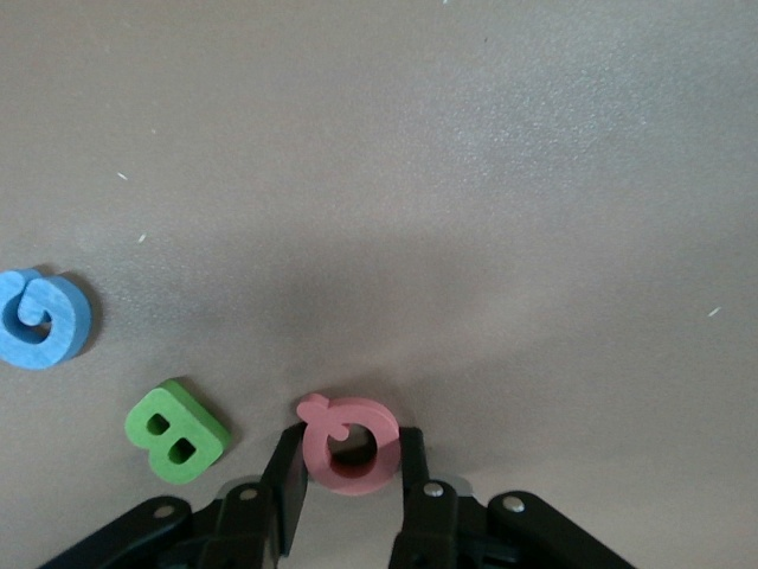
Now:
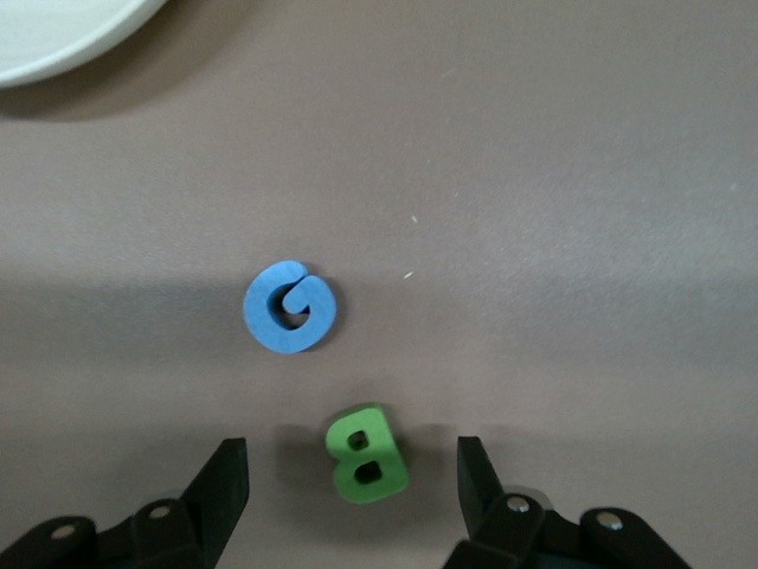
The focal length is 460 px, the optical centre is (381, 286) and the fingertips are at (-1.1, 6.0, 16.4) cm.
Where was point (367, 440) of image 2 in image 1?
[166, 420]
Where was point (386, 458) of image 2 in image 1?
[192, 431]
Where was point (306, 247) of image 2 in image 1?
[22, 250]
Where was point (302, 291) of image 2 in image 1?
[32, 298]
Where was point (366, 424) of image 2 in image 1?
[158, 406]
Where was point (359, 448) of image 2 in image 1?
[162, 431]
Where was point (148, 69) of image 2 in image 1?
out of view
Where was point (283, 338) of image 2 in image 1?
[37, 353]
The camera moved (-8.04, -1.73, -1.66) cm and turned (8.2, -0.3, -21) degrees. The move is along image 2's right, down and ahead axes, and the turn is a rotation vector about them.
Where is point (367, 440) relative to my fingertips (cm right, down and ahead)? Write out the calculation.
Match in image 1: (166, 420)
Lens distortion: small
With the camera's turn undone = (166, 420) rotated by (-8.2, 0.3, 21) degrees = (113, 402)
Parallax in x = 113 - 367 = -254 px
Pixels from centre = 113 - 381 = -268 px
Depth = (focal length * move right - pixels from centre * move ahead) / parallax = (460 * (-8.04) - (-268) * (-1.66)) / (-254) = (-3698.4 - 444.88) / (-254) = -4143.28 / (-254) = 16.3 cm
Right of the camera = (x - centre x) * depth / focal length = (367 - 381) * 16.3 / 460 = -0.5 cm
Down from the camera = (y - centre y) * depth / focal length = (440 - 286) * 16.3 / 460 = 5.5 cm
Offset = (right, down, depth) - fingertips = (-0.5, 5.5, 16.3) - (-1.1, 6.0, 16.4) = (0.6, -0.5, -0.1) cm
Between the fingers? yes
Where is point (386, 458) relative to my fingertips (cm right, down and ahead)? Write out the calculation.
Match in image 1: (192, 431)
Lens distortion: small
With the camera's turn undone = (192, 431) rotated by (-8.2, 0.3, 21) degrees = (133, 423)
Parallax in x = 133 - 386 = -253 px
Pixels from centre = 133 - 381 = -248 px
Depth = (focal length * move right - pixels from centre * move ahead) / parallax = (460 * (-8.04) - (-248) * (-1.66)) / (-253) = (-3698.4 - 411.68) / (-253) = -4110.08 / (-253) = 16.2 cm
Right of the camera = (x - centre x) * depth / focal length = (386 - 381) * 16.2 / 460 = 0.2 cm
Down from the camera = (y - centre y) * depth / focal length = (458 - 286) * 16.2 / 460 = 6.1 cm
Offset = (right, down, depth) - fingertips = (0.2, 6.1, 16.2) - (-1.1, 6.0, 16.4) = (1.3, 0.1, -0.2) cm
Between the fingers? yes
